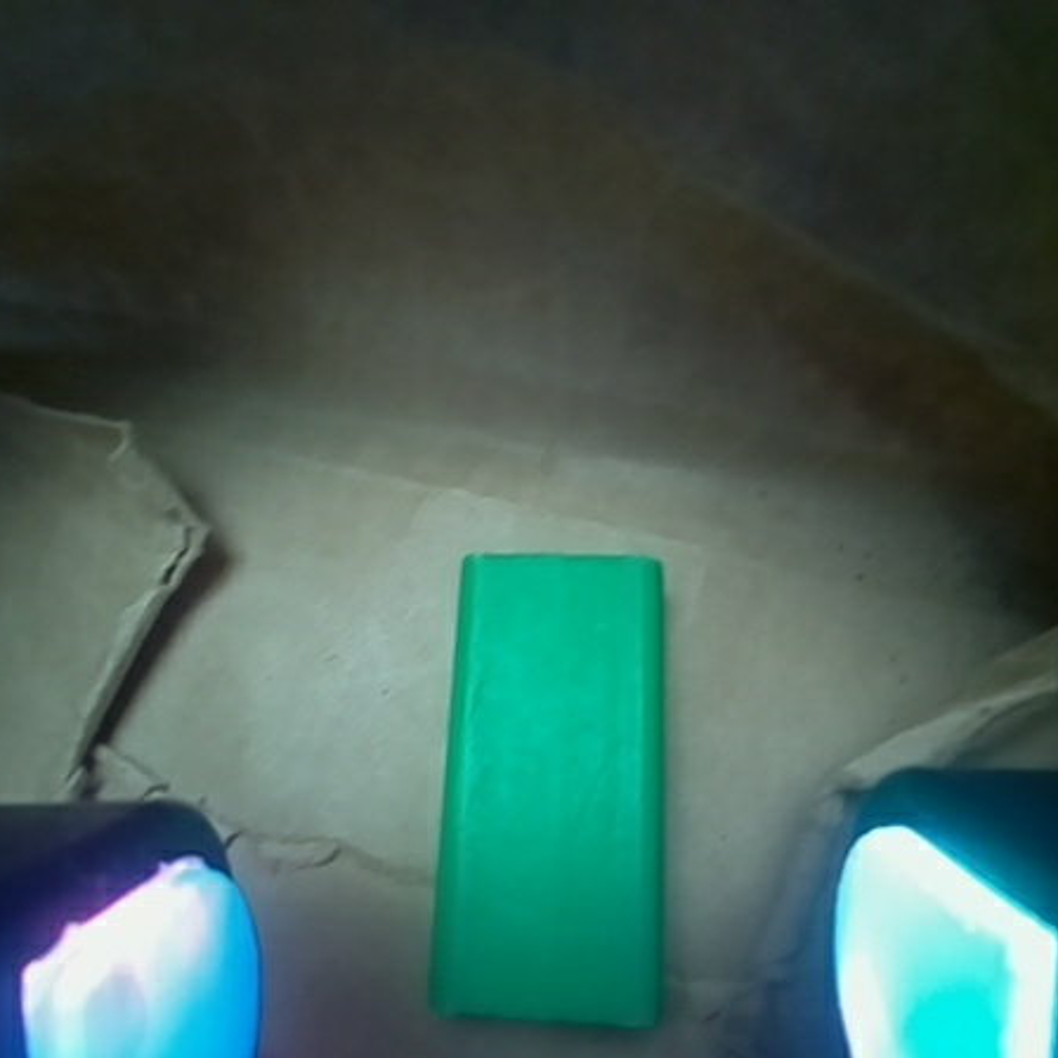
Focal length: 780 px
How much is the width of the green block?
Roughly 2.9 centimetres
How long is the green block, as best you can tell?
Roughly 6.1 centimetres
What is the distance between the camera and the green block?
Roughly 10.1 centimetres
